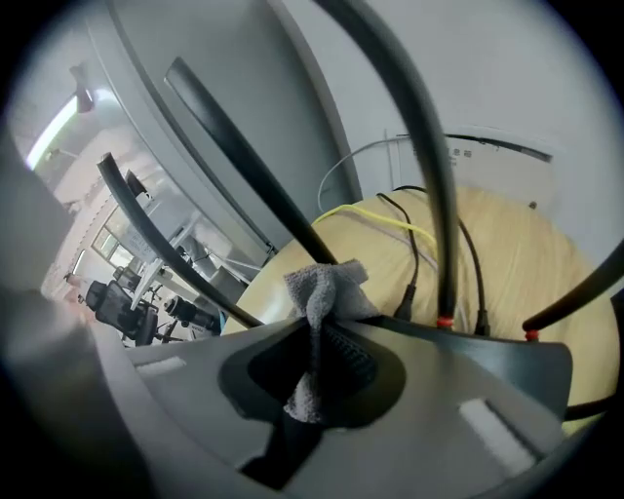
Please compute the straight-line distance between the point at x=265, y=272 and the cloth seen at x=327, y=293. (Unit: millimeters)
Roughly 166mm.
the depth at the point at x=330, y=238 (millimeters)?
Roughly 230mm.
From this vantage point, how far off is the cloth seen at x=327, y=293 (millimeters)?
Roughly 101mm.
